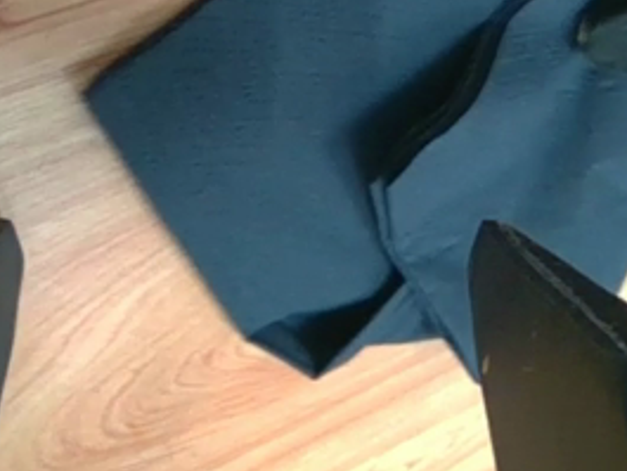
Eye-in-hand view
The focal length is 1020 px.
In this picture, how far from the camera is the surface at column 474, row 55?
It's 19.4 centimeters away.

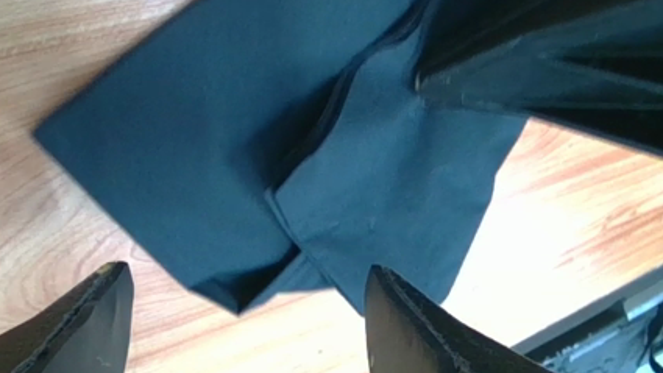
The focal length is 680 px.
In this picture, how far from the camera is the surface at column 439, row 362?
It's 9.2 centimeters away.

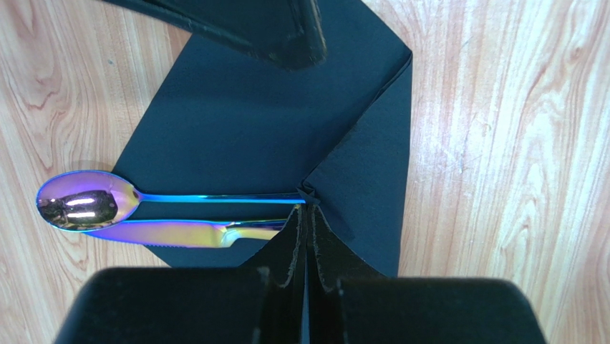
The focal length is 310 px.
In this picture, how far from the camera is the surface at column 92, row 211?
It's 18.3 centimeters away.

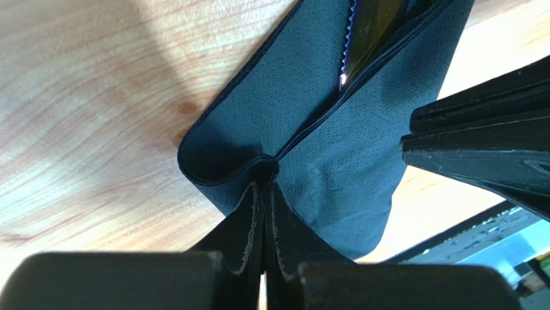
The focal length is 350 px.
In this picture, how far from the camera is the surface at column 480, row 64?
It's 15.1 centimeters away.

